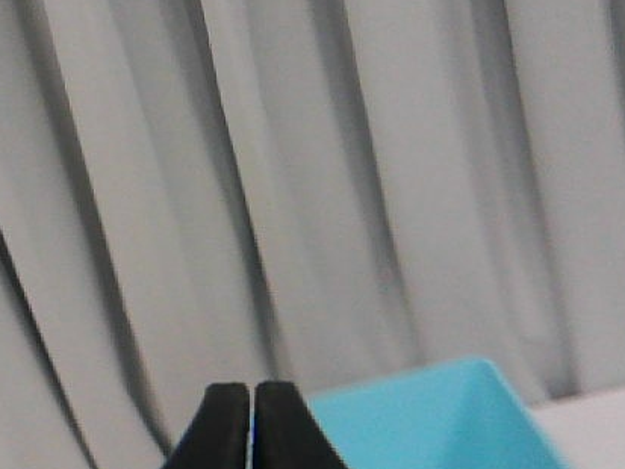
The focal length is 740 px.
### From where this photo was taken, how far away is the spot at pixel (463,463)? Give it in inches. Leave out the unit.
22.6

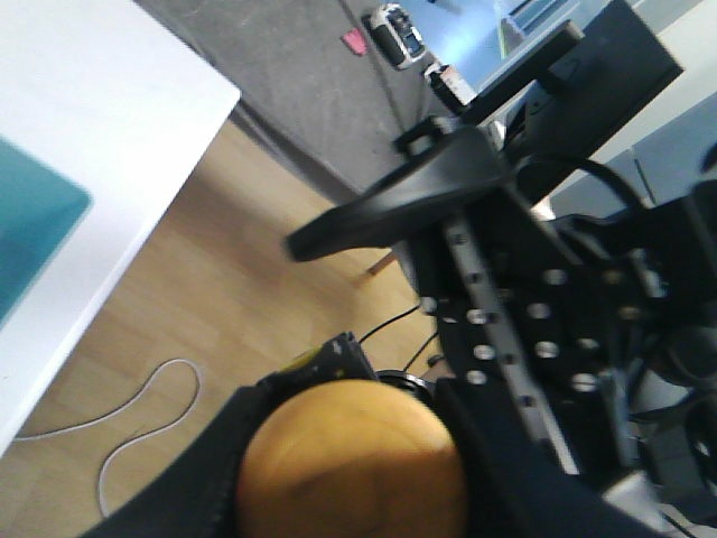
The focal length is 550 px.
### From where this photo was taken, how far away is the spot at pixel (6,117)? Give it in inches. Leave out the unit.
20.4

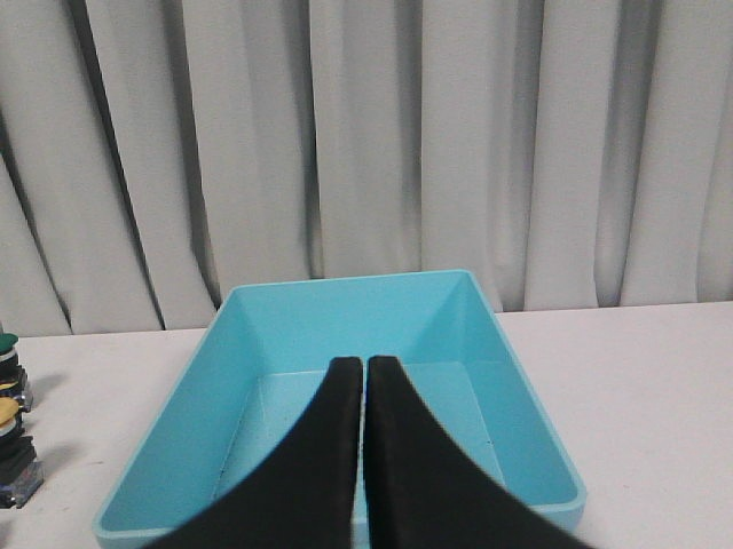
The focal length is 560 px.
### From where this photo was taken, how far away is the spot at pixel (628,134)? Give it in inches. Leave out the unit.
24.3

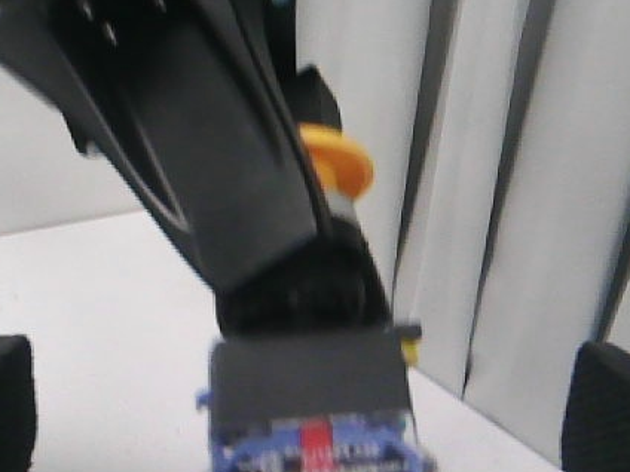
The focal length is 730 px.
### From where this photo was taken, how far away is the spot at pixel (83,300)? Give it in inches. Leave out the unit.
33.7

